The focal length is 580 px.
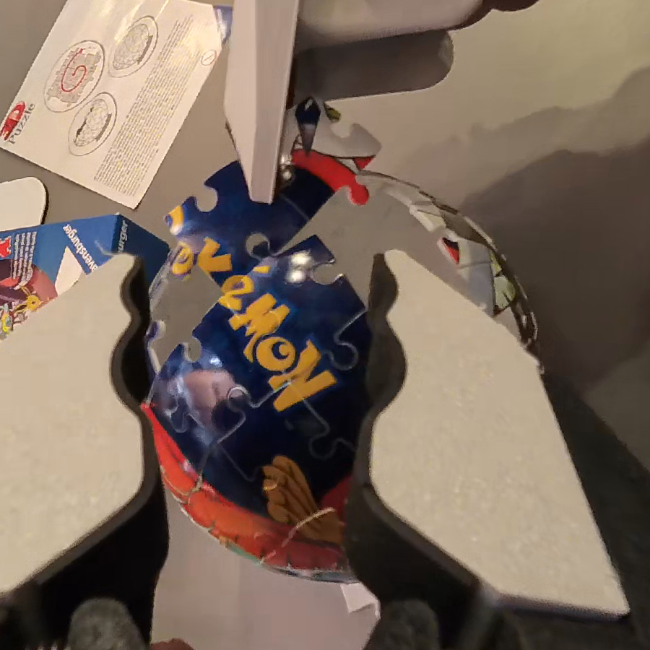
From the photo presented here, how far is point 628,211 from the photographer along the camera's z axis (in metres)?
0.240

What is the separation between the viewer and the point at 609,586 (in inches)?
2.63

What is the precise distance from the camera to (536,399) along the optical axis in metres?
0.090

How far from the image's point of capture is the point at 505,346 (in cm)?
10.1

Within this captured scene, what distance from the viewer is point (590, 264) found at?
241 mm

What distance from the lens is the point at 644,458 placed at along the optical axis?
8.56 inches

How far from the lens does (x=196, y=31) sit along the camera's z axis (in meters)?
0.381

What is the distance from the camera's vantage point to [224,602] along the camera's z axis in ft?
0.876

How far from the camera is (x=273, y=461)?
0.137m
